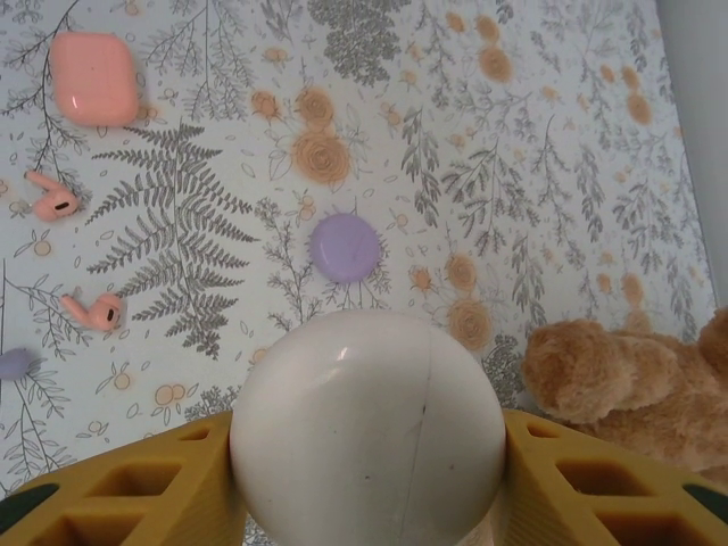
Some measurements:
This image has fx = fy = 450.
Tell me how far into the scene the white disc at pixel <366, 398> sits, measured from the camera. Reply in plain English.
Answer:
The camera is separated from the white disc at pixel <366, 398> by 7.1 centimeters.
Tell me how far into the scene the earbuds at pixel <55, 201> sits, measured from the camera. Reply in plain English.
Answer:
The camera is separated from the earbuds at pixel <55, 201> by 25.2 centimeters.
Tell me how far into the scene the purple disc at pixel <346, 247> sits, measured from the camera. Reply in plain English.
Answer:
The camera is separated from the purple disc at pixel <346, 247> by 30.8 centimeters.
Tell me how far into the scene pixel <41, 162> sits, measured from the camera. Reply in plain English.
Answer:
The camera is separated from pixel <41, 162> by 26.5 centimeters.
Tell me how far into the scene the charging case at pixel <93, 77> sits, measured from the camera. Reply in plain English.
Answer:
The camera is separated from the charging case at pixel <93, 77> by 27.2 centimeters.
